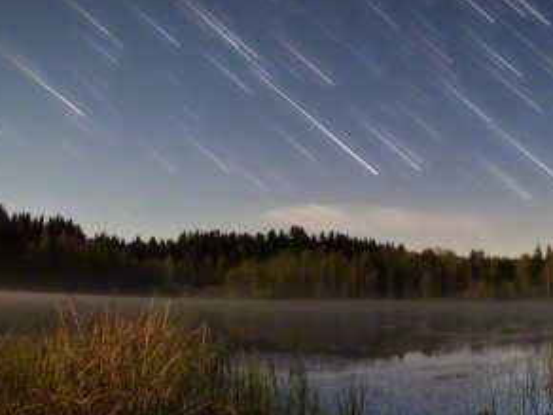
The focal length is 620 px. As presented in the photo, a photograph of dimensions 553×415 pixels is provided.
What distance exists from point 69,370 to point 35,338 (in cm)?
740

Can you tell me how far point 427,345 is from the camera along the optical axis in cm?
2605

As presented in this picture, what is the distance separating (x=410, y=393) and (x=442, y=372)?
384 centimetres

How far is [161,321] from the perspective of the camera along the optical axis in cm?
921

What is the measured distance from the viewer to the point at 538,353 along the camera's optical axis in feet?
68.9

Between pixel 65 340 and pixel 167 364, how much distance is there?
4.17 feet

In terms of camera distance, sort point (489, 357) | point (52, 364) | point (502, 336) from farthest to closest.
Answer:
point (502, 336) > point (489, 357) > point (52, 364)

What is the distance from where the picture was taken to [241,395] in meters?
9.50

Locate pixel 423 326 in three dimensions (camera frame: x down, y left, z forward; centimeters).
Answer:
(800, -982, 4024)

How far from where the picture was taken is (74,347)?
7.52 meters

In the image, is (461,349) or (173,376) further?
(461,349)

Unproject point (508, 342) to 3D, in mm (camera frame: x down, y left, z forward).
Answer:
(6122, -10560, 26754)

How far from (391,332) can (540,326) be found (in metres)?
10.4

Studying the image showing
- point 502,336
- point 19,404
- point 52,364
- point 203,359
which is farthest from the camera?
point 502,336

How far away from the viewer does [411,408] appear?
11825mm

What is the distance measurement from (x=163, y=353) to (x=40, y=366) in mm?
1630

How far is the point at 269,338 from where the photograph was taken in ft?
98.9

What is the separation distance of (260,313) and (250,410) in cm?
5237

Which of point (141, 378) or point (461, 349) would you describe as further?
point (461, 349)

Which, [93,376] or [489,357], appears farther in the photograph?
[489,357]

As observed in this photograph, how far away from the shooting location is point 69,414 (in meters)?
6.26

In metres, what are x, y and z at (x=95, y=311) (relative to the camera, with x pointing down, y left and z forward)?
(1.58, 2.63, 9.73)

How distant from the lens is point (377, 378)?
16249 mm
